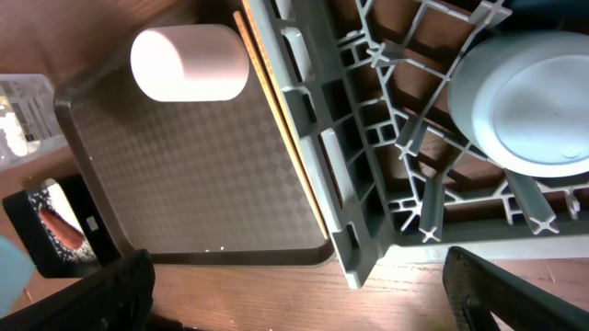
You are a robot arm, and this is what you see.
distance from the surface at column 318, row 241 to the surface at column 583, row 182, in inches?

approximately 9 inches

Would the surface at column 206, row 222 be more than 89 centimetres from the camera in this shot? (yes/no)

no

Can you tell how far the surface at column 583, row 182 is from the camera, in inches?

approximately 7 inches

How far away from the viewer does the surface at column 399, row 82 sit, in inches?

approximately 9 inches

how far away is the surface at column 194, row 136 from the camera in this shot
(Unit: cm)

approximately 36 centimetres

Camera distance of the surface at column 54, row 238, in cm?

approximately 60 centimetres

